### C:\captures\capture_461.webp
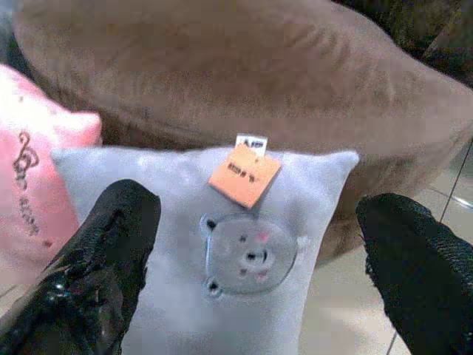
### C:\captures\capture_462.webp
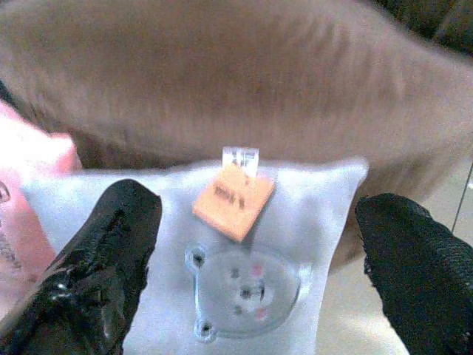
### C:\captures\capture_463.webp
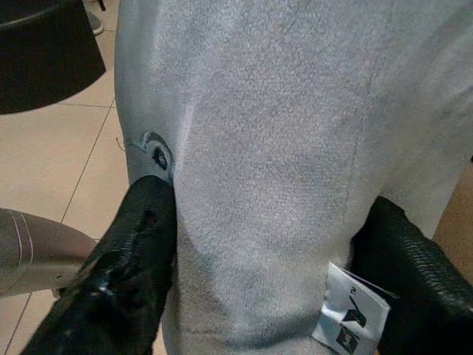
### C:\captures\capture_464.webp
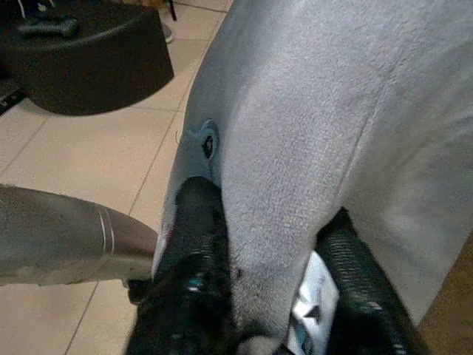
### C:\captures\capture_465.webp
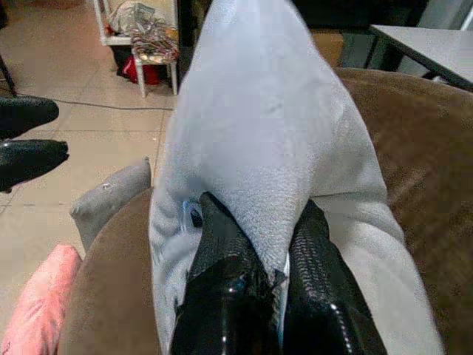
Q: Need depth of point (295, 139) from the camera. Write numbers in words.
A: seventy-four millimetres
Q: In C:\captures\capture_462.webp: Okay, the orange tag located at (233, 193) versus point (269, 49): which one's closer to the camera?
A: the orange tag located at (233, 193)
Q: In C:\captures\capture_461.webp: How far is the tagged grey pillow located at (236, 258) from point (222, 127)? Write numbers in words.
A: one hundred twenty-eight millimetres
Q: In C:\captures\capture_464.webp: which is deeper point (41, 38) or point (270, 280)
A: point (41, 38)
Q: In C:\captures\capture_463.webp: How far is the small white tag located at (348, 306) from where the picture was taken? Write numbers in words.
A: seventy-one millimetres
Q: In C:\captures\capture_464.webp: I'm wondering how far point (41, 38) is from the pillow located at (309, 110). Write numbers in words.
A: one thousand two hundred thirty-seven millimetres
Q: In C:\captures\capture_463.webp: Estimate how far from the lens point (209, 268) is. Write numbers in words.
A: seventy-three millimetres
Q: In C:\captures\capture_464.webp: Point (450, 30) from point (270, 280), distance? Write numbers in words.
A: sixty-three millimetres
